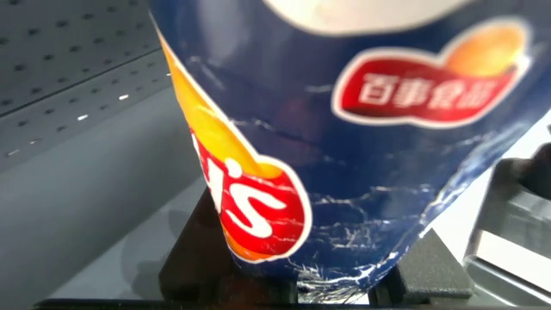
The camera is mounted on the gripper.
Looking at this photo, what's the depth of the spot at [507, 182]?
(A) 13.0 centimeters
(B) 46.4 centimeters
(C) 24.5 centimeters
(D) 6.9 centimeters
B
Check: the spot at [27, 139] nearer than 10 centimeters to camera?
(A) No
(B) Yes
A
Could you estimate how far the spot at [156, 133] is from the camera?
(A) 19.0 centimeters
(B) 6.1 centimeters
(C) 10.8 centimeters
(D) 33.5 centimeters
D
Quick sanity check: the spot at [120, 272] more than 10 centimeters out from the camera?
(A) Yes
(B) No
A
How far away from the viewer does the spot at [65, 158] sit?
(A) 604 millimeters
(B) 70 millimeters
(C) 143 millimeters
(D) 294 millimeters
D
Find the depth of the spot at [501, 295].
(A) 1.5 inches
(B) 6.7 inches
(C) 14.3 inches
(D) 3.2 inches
C
